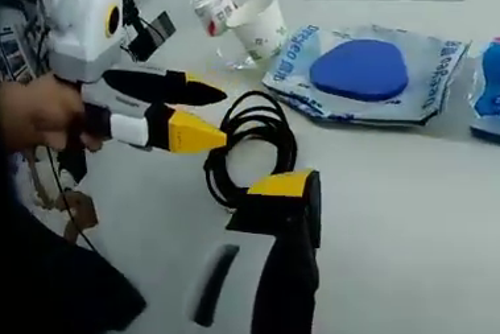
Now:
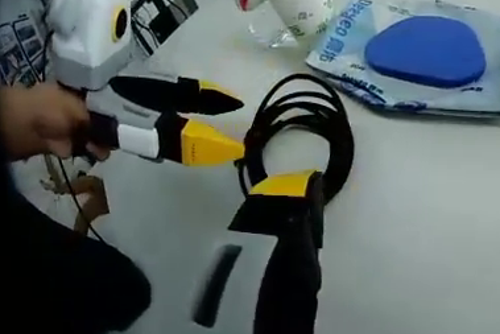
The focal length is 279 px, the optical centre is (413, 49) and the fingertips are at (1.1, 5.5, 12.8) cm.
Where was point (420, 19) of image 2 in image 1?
[358, 42]
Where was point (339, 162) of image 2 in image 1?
[285, 167]
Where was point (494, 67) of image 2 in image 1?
[415, 83]
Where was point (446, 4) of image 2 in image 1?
[381, 28]
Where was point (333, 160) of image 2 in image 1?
[279, 165]
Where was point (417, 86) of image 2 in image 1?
[349, 100]
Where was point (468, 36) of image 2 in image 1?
[396, 56]
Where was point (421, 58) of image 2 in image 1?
[354, 77]
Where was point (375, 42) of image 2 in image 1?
[318, 64]
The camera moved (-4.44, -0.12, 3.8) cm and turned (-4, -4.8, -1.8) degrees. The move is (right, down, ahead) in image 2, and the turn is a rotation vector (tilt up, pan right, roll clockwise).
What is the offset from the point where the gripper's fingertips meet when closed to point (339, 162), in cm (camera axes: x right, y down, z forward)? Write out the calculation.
Same point in image 1: (285, 167)
Lens distortion: too large to triangulate
Depth ≈ 19.1 cm
Right of the camera ≈ -5.5 cm
Down from the camera ≈ 8.5 cm
Offset = (right, down, depth) - fingertips = (-5.5, 8.5, 19.1) - (1.1, 5.5, 12.8) = (-6.6, 3.0, 6.3) cm
Between the fingers? no
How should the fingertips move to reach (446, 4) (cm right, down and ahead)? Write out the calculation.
Same point in image 1: (381, 28)
Lens distortion: small
With the camera's turn undone = (381, 28) rotated by (4, 4.8, 1.8) degrees = (405, 8)
Parallax in x = 405 - 446 = -41 px
Pixels from centre = 405 - 413 = -8 px
Depth = (focal length * move right - pixels from centre * move ahead) / parallax = (279 * (-4.44) - (-8) * 3.8) / (-41) = (-1238.76 - (-30.4)) / (-41) = -1208.36 / (-41) = 29.5 cm
Right of the camera = (x - centre x) * depth / focal length = (446 - 413) * 29.5 / 279 = 3.5 cm
Down from the camera = (y - centre y) * depth / focal length = (4 - 49) * 29.5 / 279 = -4.8 cm
Offset = (right, down, depth) - fingertips = (3.5, -4.8, 29.5) - (1.1, 5.5, 12.8) = (2.4, -10.3, 16.7) cm
Between the fingers? no
